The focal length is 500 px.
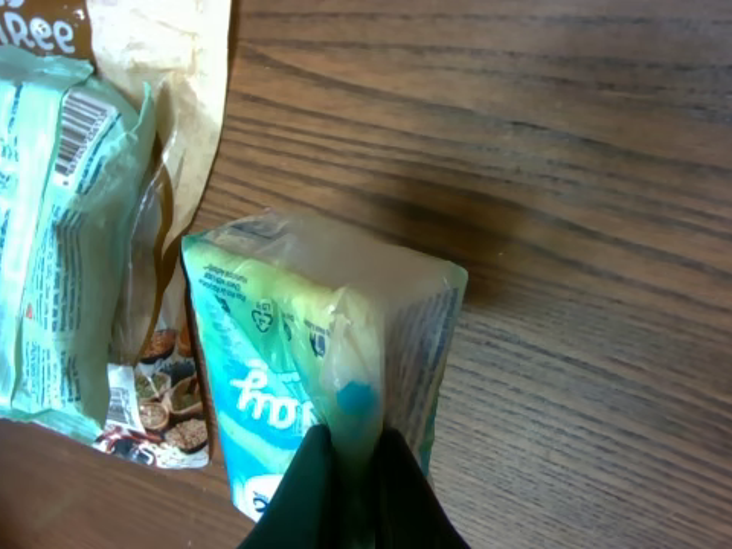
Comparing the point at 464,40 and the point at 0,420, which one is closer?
the point at 464,40

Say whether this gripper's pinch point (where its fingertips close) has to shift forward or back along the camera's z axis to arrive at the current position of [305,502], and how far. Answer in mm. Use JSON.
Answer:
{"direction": "back", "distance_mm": 29}

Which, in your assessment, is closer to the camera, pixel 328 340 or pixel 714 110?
pixel 328 340

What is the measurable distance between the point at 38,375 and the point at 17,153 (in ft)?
0.24

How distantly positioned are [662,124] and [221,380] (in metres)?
0.12

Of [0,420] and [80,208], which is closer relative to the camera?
[80,208]

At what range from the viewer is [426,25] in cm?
13.6

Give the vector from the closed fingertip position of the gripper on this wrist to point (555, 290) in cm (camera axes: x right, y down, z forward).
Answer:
(5.5, -3.0, 4.8)

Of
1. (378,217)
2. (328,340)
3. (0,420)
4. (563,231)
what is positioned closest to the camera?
(328,340)

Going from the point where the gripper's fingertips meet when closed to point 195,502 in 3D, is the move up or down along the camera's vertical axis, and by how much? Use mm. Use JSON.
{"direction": "down", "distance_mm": 80}

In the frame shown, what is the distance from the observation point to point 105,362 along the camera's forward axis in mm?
180

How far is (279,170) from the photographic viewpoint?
0.555ft

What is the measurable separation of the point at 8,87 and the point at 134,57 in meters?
0.04

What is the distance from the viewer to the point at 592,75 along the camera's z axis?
0.12m

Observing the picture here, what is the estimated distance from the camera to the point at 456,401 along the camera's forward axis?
6.60 inches

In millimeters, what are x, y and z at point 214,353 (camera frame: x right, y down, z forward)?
(-31, 16, 101)

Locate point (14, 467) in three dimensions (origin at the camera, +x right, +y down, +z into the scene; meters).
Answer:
(-0.229, 0.126, 0.321)

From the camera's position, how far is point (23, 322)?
0.16 metres

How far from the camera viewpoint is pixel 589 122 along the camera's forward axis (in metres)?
0.13

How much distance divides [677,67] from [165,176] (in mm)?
155

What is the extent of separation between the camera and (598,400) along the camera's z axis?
147 millimetres

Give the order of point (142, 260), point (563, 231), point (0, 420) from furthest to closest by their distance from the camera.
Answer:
point (0, 420) → point (142, 260) → point (563, 231)

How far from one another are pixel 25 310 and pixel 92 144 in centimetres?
6.0

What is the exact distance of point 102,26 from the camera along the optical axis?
0.15 meters

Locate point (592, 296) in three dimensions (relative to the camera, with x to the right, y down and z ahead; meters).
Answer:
(0.064, 0.006, 0.139)

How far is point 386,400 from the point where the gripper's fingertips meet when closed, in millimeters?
16
